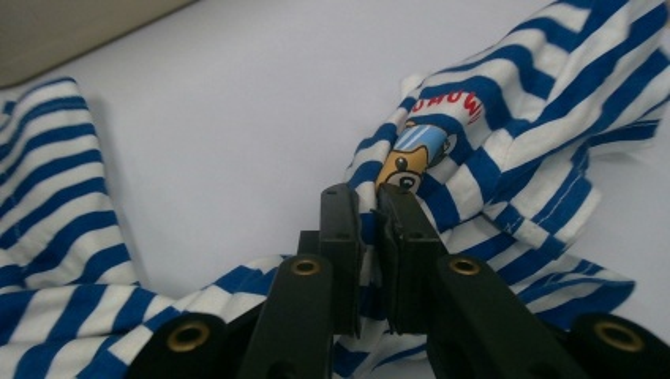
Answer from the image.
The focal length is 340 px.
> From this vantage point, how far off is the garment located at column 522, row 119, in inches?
4.7in
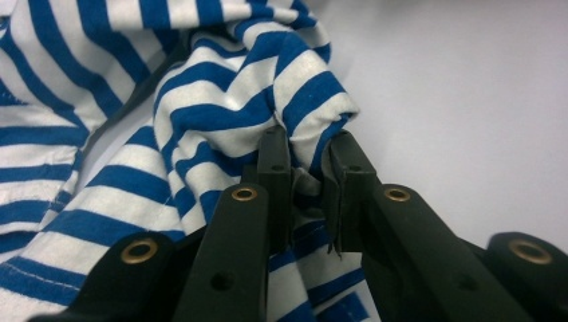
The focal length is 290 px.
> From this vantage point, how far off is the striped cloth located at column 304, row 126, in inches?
4.0in
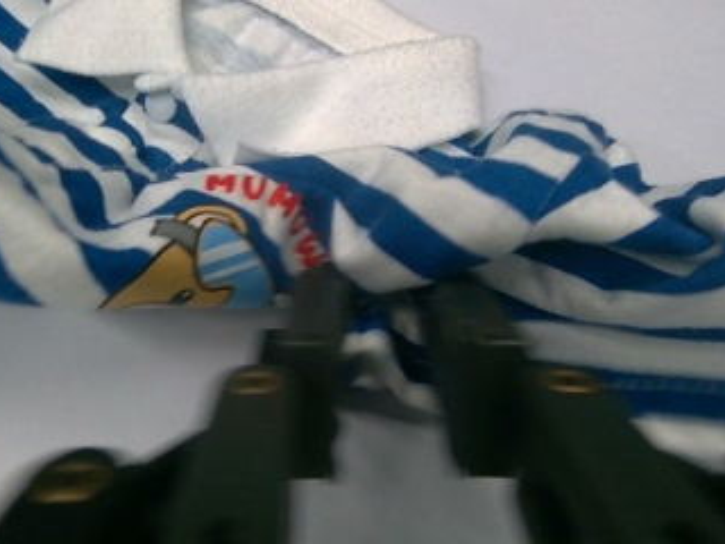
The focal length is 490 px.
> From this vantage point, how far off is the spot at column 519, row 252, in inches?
3.7in
